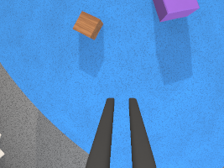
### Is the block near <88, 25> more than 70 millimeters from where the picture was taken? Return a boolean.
true

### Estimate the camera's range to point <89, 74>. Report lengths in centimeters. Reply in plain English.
Seen from the camera, point <89, 74> lies at a depth of 22.7 centimeters.

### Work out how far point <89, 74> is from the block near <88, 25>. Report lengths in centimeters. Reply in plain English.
The real-world distance between point <89, 74> and the block near <88, 25> is approximately 7.6 centimeters.

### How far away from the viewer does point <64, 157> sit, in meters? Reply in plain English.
The camera sees point <64, 157> at a depth of 1.277 meters.

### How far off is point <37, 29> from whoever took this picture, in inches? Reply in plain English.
Measured from the camera, point <37, 29> is 8.8 inches away.

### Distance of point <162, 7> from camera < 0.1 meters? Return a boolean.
false

